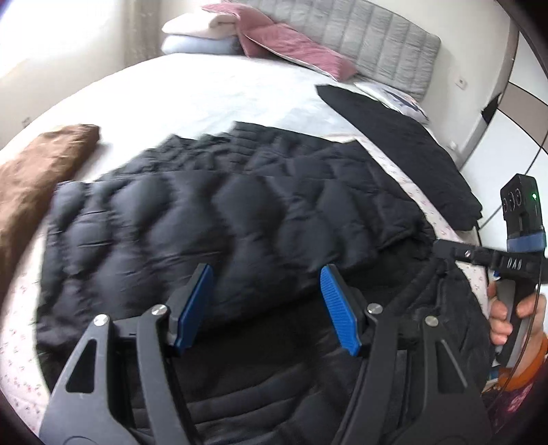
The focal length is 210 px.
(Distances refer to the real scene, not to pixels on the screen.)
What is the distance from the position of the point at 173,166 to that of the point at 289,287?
0.24 metres

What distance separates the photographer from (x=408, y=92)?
1.04 m

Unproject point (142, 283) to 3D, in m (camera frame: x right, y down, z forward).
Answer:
(-0.106, 0.056, 0.151)

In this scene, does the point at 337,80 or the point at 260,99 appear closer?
the point at 260,99

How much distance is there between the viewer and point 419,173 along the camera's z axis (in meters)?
0.40

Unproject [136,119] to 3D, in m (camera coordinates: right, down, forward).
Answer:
(-0.335, -0.255, 0.424)

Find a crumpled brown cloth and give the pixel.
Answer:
[38,167]

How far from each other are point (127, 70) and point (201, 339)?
1395 millimetres

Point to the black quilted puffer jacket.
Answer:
[212, 219]

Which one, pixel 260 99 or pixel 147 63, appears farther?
pixel 147 63

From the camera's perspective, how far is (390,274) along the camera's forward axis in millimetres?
228

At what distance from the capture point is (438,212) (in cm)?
34.5

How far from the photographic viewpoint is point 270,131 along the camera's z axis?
0.38 m

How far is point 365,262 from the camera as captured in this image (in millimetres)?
222

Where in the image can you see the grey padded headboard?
(376,38)

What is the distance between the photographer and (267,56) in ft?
3.29

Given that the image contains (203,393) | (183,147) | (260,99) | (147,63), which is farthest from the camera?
(147,63)

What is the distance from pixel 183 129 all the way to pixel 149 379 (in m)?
0.46

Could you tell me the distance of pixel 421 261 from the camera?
23.5 centimetres

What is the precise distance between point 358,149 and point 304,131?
0.468 ft
